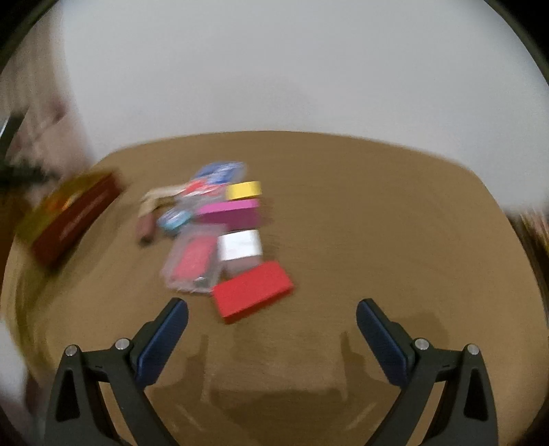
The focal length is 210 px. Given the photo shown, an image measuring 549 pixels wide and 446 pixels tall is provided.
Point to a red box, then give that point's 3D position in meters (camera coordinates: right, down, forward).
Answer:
(252, 295), at (-0.018, 0.050, 0.170)

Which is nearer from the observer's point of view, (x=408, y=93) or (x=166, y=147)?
(x=408, y=93)

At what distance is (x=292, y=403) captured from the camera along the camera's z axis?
119 mm

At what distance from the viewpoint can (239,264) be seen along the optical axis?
182 millimetres

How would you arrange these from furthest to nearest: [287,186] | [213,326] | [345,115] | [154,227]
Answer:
[345,115] → [287,186] → [154,227] → [213,326]

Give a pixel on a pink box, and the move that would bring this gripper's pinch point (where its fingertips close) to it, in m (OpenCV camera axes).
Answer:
[229,213], offset (-0.052, -0.062, 0.100)

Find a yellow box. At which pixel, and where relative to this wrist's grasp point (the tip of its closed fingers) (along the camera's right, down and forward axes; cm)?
[244,189], offset (-3.8, -9.4, 12.7)

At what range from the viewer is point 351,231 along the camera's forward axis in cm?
23.6

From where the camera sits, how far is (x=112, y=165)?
539 millimetres

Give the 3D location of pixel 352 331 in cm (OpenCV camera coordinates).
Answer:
(6.6, 8.0, 15.5)

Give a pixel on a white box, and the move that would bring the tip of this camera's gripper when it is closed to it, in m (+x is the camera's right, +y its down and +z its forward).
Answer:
(240,246), offset (-0.032, -0.027, 0.058)

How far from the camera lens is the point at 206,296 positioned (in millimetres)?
188

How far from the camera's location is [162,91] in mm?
466

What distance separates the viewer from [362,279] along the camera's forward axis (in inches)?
7.46

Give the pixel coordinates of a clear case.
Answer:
[193, 263]

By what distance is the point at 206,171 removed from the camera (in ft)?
0.963

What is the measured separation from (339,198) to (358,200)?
28 millimetres

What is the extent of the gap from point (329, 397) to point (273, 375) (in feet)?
0.156

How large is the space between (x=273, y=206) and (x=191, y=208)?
4.30 inches

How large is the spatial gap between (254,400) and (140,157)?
0.667 metres

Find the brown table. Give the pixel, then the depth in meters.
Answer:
(377, 223), 0.240 meters

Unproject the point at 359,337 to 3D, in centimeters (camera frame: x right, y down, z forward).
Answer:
(7.1, 8.4, 15.1)
